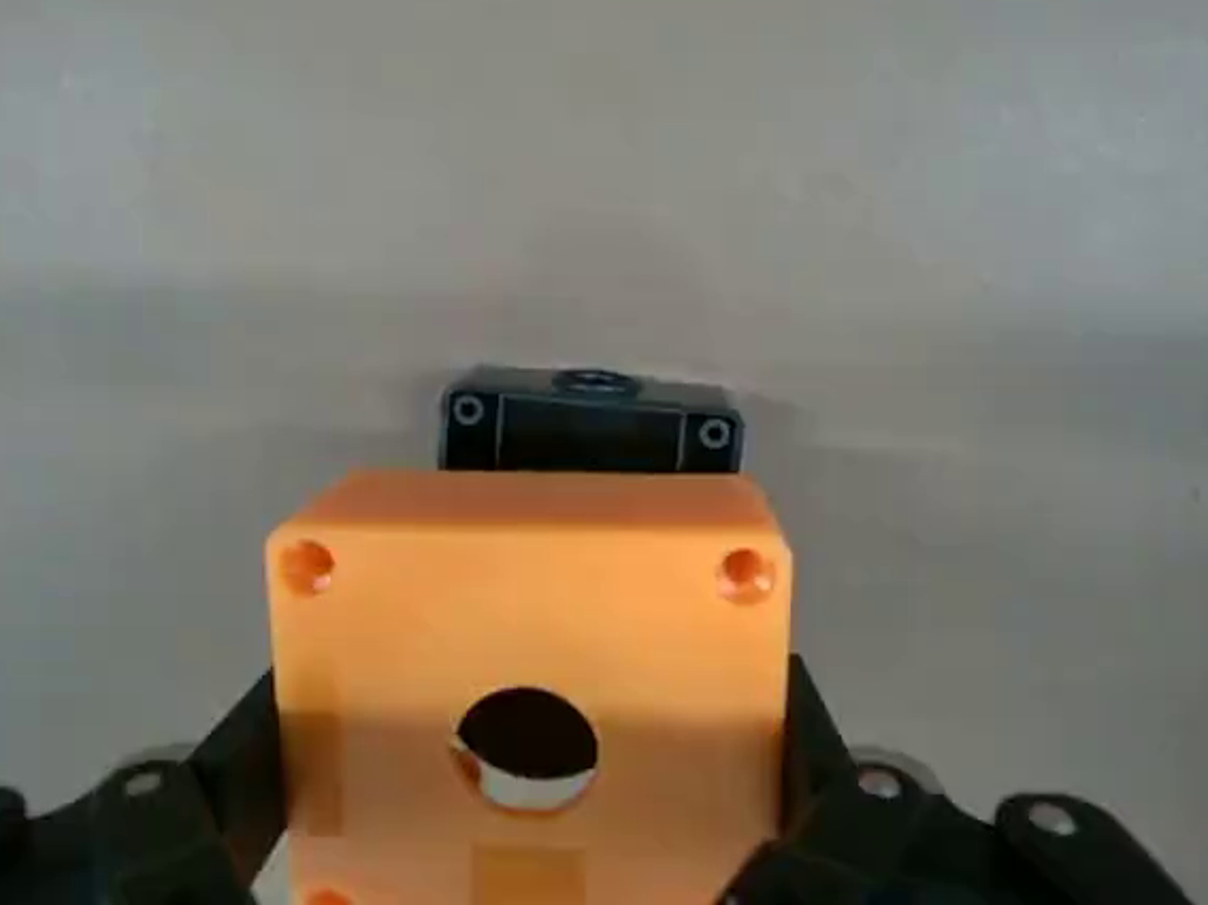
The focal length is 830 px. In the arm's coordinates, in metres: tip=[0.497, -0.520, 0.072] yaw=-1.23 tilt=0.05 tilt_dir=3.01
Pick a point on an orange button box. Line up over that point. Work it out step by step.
Orange button box: at (527, 684)
Going straight down, the gripper lands at: (545, 673)
Offset right in the picture: about 0.001 m
Offset up in the picture: about 0.017 m
Picture right, in the arm's axes = (cos(yaw), sin(yaw)) = (cos(-1.23), sin(-1.23)) = (0.334, -0.942)
Picture up, in the arm's axes = (-sin(yaw), cos(yaw)) = (0.942, 0.334)
Move = offset right * picture right + offset up * picture up = 0.001 * (0.334, -0.942) + 0.017 * (0.942, 0.334) = (0.016, 0.005) m
New position = tip + move = (0.497, -0.520) + (0.016, 0.005) = (0.513, -0.515) m
Length of the move = sqrt(0.016^2 + 0.005^2) = 0.017 m
Lined up to begin with (within 0.02 m)? 0.017 < 0.02, so yes
